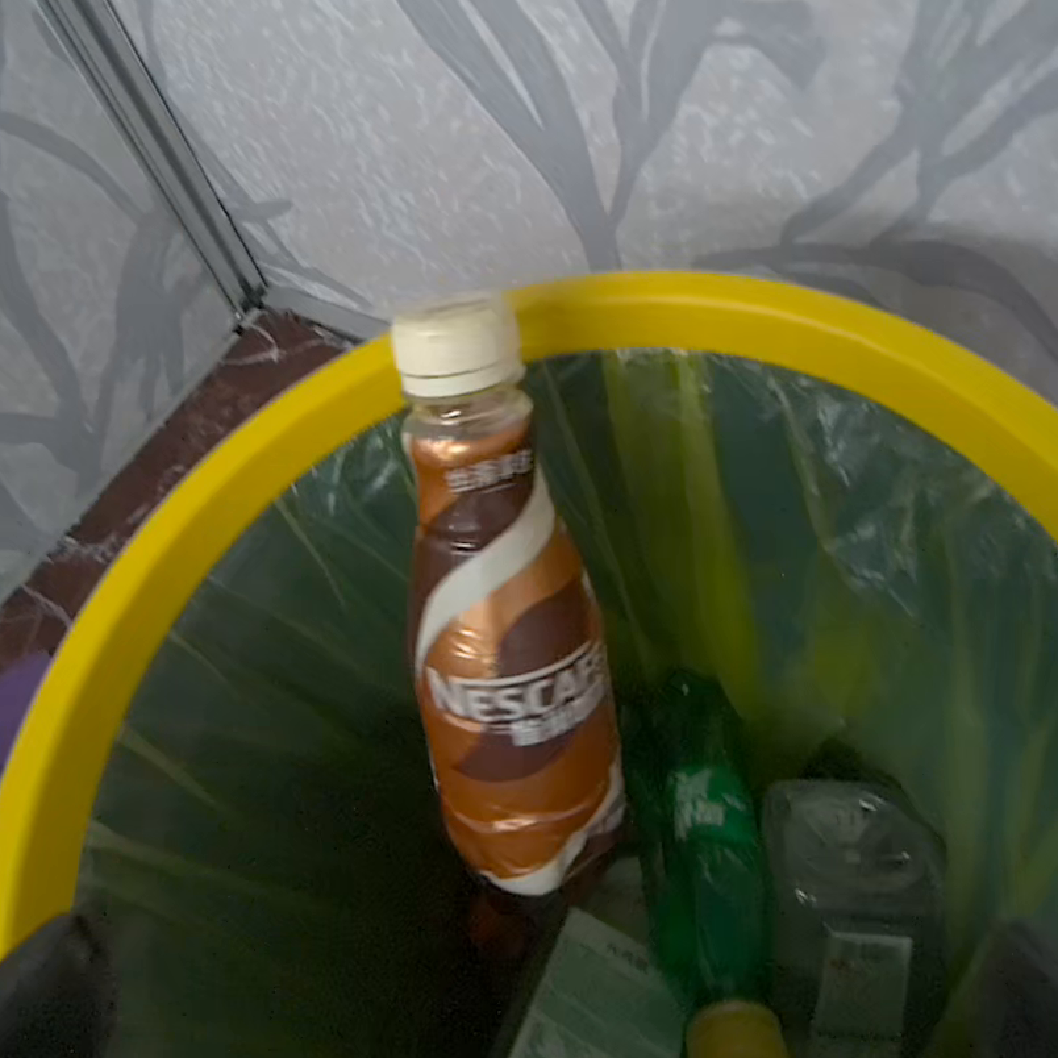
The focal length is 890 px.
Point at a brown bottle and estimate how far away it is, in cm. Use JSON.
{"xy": [507, 653], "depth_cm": 22.0}
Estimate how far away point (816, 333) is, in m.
0.24
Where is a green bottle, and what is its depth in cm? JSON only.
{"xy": [691, 807], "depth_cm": 33.0}
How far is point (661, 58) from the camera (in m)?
0.42
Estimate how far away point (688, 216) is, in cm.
48.4
